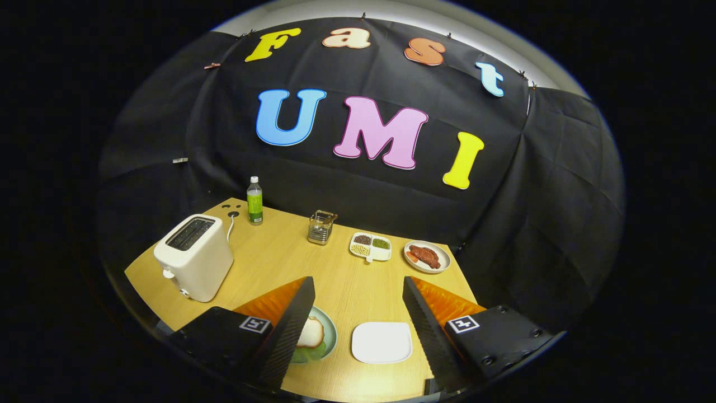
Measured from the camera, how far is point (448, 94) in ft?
1.871

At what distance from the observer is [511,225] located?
70.7cm

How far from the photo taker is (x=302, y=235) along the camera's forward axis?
2.211 feet

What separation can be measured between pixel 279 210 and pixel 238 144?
0.453 metres

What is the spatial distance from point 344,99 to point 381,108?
15.9 cm

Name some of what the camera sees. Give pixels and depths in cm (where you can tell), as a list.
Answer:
- green-labelled bottle (255, 200): 62.0 cm
- small glass container (321, 226)
- wooden table (291, 254): 55.5 cm
- white toaster (194, 256)
- round grey-green plate (331, 330): 31.5 cm
- white square tray (381, 342): 30.1 cm

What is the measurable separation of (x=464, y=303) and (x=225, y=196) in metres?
1.141

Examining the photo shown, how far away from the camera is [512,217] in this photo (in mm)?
704

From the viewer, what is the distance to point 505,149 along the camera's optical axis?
2.146 feet

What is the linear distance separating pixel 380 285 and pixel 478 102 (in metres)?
0.937

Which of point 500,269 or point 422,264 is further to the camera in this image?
point 500,269

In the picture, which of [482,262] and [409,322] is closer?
[409,322]

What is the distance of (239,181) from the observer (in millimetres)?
795

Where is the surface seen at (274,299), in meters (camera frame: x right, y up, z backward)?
(-0.059, -0.069, -0.097)

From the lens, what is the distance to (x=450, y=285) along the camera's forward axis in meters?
0.528

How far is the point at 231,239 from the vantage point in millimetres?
531

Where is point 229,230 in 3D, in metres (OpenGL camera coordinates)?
(-0.507, -0.096, -0.558)

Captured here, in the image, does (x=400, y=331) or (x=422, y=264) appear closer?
(x=400, y=331)
